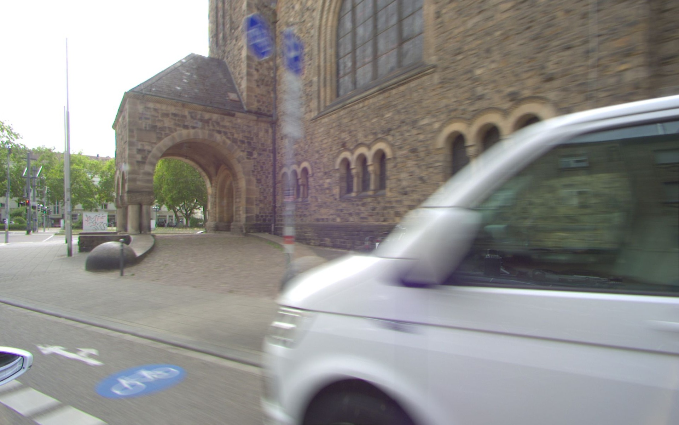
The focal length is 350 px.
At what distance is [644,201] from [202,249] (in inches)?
517

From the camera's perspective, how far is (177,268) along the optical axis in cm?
979

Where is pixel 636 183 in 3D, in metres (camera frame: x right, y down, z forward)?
(1.97, -0.22, 2.31)

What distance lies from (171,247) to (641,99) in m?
14.5

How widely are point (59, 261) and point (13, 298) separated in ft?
17.8

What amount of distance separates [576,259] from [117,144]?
77.7 ft

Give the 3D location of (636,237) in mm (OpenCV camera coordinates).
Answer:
(2017, 118, 2363)

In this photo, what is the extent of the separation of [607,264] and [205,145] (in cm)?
1972

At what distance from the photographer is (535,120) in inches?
51.2

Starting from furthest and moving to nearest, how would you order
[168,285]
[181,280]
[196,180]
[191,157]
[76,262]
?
1. [196,180]
2. [191,157]
3. [76,262]
4. [181,280]
5. [168,285]

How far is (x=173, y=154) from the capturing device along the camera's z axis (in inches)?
865

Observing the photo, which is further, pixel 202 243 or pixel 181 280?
pixel 202 243

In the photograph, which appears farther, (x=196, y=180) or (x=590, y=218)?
(x=196, y=180)

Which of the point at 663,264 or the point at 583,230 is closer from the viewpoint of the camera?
the point at 583,230

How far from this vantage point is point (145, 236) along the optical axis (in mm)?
14885

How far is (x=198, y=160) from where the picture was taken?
74.6 feet

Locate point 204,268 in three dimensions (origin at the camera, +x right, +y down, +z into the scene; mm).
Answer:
(-3784, 1330, 9733)

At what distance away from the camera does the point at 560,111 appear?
1255 millimetres

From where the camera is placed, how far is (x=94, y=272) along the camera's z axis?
954 centimetres

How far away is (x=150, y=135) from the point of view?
1586 cm

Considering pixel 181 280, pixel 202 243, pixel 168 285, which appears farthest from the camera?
pixel 202 243

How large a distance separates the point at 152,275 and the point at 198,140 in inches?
412

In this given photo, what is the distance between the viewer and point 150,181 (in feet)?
52.2
